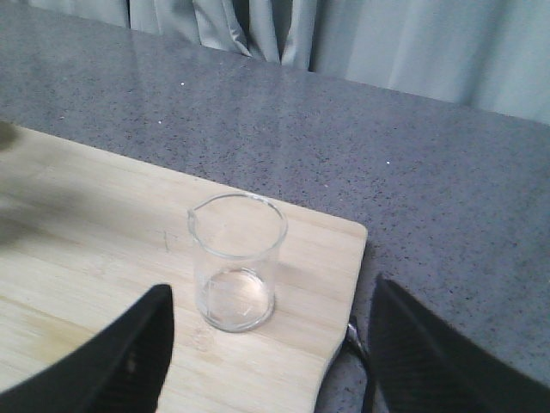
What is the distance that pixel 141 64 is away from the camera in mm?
547

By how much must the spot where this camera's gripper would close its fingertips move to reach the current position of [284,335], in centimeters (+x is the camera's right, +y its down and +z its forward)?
(0.3, 4.3, 11.0)

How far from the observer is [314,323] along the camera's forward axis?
0.235 metres

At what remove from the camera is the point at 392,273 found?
0.980ft

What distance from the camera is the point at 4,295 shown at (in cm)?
23.0

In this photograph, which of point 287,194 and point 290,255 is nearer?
point 290,255

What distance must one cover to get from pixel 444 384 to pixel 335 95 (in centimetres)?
49.3

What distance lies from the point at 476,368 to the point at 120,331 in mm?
67

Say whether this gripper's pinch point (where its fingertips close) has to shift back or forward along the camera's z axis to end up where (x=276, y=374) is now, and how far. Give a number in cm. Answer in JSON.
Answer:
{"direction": "forward", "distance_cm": 9.2}

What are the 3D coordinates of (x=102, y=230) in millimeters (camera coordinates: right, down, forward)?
(-114, 21, 276)

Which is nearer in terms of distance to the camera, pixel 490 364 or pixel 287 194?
pixel 490 364

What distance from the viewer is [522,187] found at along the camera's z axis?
408mm

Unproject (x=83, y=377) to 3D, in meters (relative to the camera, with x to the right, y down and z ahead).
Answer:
(-0.032, 0.030, 0.071)

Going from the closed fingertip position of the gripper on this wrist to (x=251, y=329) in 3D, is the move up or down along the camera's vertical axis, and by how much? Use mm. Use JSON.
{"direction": "down", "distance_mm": 40}

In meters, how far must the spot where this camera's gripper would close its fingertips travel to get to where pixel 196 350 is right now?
0.117

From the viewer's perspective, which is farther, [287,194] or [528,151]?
[528,151]

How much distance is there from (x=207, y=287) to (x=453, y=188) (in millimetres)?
271

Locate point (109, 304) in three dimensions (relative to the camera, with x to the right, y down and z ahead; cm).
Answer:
(-9.2, 5.9, 23.2)

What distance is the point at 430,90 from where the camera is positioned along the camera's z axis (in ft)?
1.832

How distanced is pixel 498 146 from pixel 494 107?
112 mm

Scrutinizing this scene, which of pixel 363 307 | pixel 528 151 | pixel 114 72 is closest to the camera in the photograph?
pixel 363 307

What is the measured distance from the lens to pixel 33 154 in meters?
0.335

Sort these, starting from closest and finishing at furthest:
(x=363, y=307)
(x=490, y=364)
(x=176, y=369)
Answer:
(x=490, y=364) → (x=176, y=369) → (x=363, y=307)

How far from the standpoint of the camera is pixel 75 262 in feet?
0.828

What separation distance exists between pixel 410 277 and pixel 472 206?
0.121 m

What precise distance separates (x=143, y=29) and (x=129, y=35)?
1.22 inches

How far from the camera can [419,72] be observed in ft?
1.802
